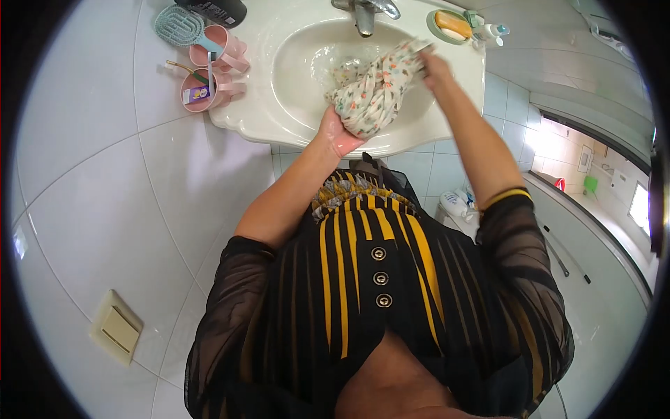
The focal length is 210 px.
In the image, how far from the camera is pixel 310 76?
48.9 cm

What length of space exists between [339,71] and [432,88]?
0.285 metres

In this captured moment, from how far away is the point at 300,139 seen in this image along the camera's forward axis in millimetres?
502

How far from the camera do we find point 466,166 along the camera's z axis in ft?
0.991

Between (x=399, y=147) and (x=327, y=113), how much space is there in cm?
24.8

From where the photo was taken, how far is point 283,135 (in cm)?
48.4

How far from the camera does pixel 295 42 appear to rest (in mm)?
390

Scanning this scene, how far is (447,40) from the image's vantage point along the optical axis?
14.50 inches

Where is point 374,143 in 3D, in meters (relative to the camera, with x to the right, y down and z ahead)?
(0.086, -0.148, 0.500)

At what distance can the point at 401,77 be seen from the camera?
300 millimetres

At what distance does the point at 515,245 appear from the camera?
0.580 ft

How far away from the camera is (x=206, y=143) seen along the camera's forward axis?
0.459 m

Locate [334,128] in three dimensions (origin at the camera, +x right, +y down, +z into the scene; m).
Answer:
(-0.008, -0.123, 0.332)

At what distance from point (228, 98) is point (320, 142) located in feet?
0.931

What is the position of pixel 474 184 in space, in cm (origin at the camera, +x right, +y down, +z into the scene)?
(21.7, -3.2, 29.3)
